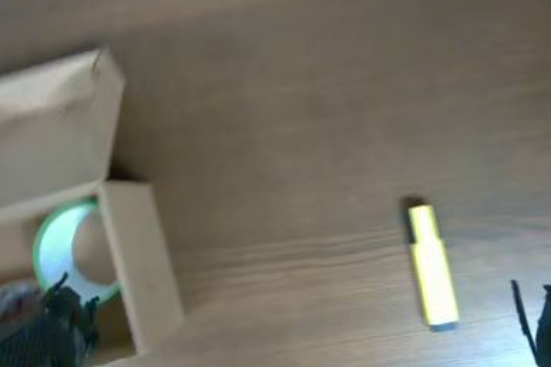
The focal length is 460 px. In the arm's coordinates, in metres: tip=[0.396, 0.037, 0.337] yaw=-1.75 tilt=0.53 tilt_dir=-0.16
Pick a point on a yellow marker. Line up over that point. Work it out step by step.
Yellow marker: at (429, 259)
Spot straight below the gripper: (318, 219)
Error right in the picture ≈ 0.102 m
Error up in the picture ≈ -0.033 m
Picture right, in the arm's axes = (cos(yaw), sin(yaw)) = (cos(-1.75), sin(-1.75)) = (-0.178, -0.984)
Picture up, in the arm's axes = (-sin(yaw), cos(yaw)) = (0.984, -0.178)
Move = error right × picture right + error up × picture up = 0.102 × (-0.178, -0.984) + (-0.033) × (0.984, -0.178) = (-0.051, -0.094) m
New position = tip + move = (0.396, 0.037) + (-0.051, -0.094) = (0.345, -0.057) m
Length of the move = √((-0.051)² + (-0.094)²) = 0.107 m
Lined up already (within 0.02 m)? 0.107 ≥ 0.02, so no
